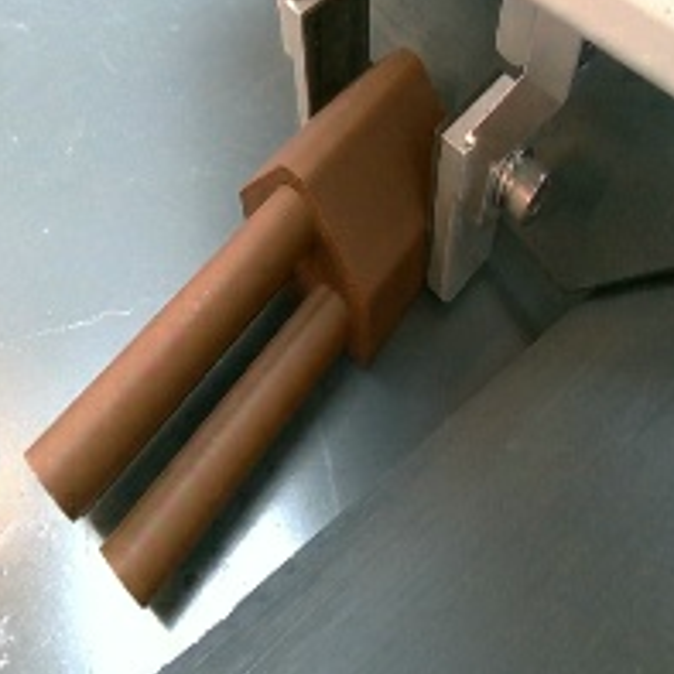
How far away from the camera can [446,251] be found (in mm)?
118

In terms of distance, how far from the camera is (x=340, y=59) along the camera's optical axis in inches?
5.48

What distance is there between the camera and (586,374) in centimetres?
10.4

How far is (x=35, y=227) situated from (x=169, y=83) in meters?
0.05

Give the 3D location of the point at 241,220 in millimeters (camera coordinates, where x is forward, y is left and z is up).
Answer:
(152, 27, 25)

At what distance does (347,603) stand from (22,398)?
0.09m

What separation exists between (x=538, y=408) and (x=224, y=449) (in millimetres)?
63

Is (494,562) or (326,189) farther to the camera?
(326,189)

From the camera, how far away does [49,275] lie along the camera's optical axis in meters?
0.14

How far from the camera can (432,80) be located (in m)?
0.15

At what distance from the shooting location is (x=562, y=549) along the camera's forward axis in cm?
7.6

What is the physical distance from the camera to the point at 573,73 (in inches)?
3.77

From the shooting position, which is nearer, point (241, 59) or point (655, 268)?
point (655, 268)

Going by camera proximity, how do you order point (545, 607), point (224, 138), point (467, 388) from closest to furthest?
1. point (545, 607)
2. point (467, 388)
3. point (224, 138)

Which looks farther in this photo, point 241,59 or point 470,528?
point 241,59

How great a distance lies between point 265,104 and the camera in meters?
0.17

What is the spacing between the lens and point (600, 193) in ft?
0.41

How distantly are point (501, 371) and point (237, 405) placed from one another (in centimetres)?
6.5

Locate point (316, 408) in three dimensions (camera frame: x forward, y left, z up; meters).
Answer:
(0.129, 0.005, -0.013)

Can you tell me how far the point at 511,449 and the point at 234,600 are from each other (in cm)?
6.1

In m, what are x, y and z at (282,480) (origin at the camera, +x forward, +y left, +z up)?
(0.123, 0.012, -0.024)

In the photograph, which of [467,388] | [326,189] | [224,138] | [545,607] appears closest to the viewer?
[545,607]

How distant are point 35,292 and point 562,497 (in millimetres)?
132
